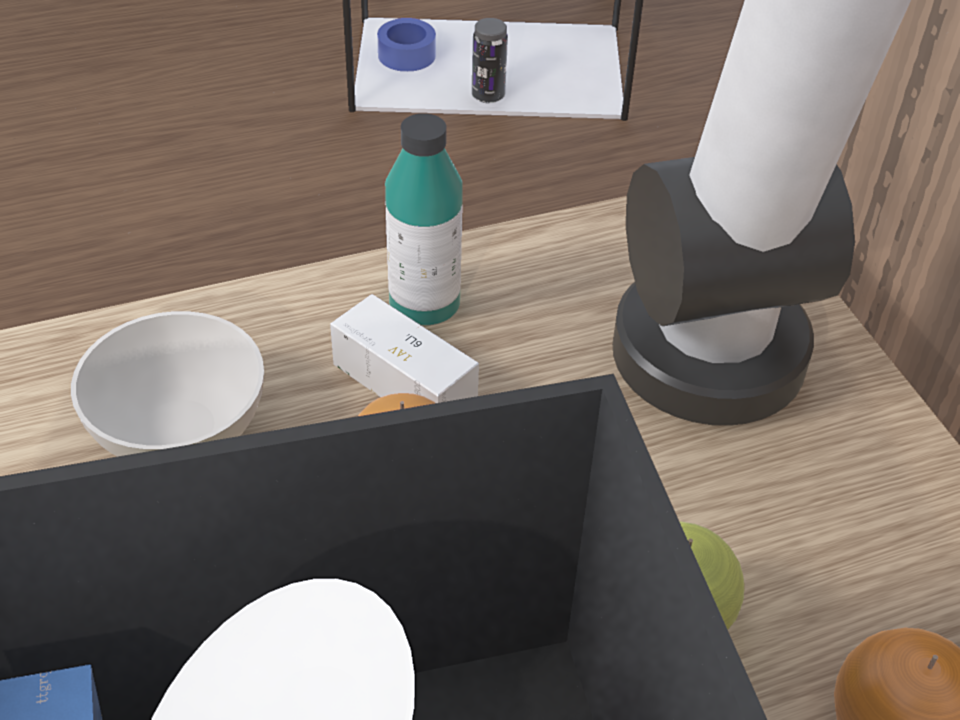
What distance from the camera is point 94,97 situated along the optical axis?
2359 millimetres

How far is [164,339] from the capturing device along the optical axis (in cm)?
86.7

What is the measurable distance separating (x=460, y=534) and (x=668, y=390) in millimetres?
261

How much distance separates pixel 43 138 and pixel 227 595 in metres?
1.832

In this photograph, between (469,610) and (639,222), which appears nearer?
(469,610)

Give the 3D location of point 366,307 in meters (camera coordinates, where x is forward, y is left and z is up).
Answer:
(0.882, 0.078, 0.036)

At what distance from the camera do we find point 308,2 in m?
2.611

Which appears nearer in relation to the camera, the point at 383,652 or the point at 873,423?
the point at 383,652

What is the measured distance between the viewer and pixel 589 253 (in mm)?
991

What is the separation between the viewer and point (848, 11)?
0.626 metres

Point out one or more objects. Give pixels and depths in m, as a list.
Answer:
- box (399,355): 0.850 m

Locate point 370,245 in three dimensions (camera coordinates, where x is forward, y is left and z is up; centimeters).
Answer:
(209.0, 17.9, 18.7)

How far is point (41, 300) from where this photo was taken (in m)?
1.979

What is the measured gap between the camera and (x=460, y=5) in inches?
103.08

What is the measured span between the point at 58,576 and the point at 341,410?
306mm

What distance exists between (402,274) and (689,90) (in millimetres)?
1654

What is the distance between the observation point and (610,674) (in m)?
0.659

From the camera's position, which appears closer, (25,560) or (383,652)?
(383,652)
